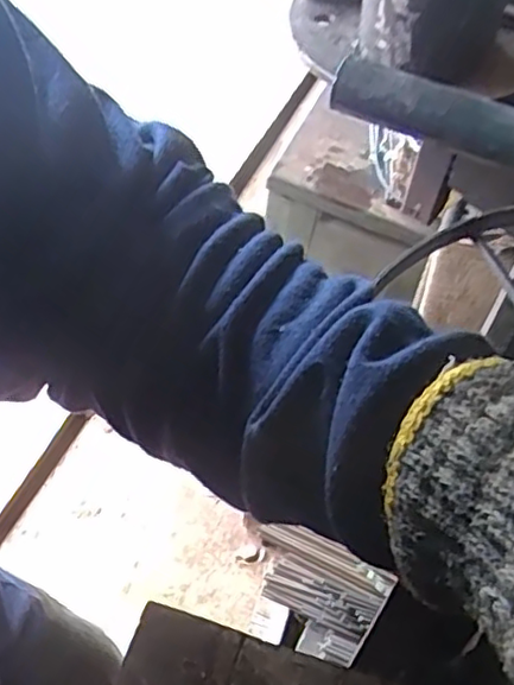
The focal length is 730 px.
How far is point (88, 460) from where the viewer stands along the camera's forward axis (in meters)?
1.372

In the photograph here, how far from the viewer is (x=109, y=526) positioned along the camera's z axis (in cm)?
129.1

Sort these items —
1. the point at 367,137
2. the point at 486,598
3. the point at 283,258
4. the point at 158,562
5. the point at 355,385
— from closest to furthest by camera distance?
the point at 486,598 < the point at 355,385 < the point at 283,258 < the point at 367,137 < the point at 158,562

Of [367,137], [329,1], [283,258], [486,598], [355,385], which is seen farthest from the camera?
[367,137]

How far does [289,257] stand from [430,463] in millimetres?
104

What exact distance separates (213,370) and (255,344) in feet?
0.052

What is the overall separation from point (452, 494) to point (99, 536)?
47.23 inches

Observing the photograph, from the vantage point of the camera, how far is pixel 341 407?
0.194 metres

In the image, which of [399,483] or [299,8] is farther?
[299,8]

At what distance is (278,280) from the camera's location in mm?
247

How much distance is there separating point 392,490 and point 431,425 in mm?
19

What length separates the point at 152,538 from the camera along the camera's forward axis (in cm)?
127.2

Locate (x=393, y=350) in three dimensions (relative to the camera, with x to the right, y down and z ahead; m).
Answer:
(0.036, 0.003, 0.197)

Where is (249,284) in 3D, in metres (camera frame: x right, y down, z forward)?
(-0.003, -0.018, 0.238)

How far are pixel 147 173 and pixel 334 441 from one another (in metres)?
0.130

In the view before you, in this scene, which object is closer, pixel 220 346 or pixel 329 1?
pixel 220 346

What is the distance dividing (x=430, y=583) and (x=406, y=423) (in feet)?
0.131

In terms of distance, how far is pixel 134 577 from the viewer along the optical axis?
123.0 centimetres

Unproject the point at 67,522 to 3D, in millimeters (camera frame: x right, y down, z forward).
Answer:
(-353, 334, 1296)

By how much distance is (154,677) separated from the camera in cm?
19.8

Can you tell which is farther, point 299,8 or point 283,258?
point 299,8

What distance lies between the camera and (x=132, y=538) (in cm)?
127.1

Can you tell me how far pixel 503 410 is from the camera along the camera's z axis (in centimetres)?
18.0
